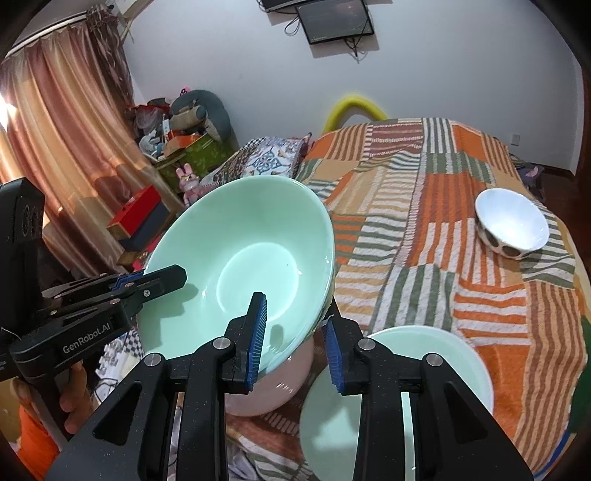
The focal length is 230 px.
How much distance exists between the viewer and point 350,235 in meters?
0.39

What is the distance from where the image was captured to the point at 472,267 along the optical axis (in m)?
0.24

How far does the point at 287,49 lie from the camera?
1.03m

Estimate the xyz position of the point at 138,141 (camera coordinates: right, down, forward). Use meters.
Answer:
(-1.242, -0.860, 1.435)

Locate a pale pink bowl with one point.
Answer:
(269, 392)

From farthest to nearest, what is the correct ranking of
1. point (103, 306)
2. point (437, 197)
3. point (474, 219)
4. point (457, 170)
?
point (457, 170) > point (437, 197) > point (474, 219) > point (103, 306)

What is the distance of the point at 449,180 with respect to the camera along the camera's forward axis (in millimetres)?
380

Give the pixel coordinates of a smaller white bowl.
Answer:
[511, 222]

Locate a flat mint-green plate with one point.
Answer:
(454, 366)

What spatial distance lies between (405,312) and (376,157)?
0.51 metres

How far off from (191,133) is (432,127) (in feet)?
5.08

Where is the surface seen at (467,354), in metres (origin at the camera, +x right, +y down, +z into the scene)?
(0.178, 0.108, 0.156)

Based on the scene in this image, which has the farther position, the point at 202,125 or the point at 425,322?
the point at 202,125

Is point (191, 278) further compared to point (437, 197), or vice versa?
point (437, 197)

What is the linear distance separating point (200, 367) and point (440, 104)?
1.65 meters

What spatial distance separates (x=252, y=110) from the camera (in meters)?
1.42

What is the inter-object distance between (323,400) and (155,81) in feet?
7.28

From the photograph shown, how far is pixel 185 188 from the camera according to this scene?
933 millimetres

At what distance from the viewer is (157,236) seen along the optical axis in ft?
2.89

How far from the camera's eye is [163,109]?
1.37 metres
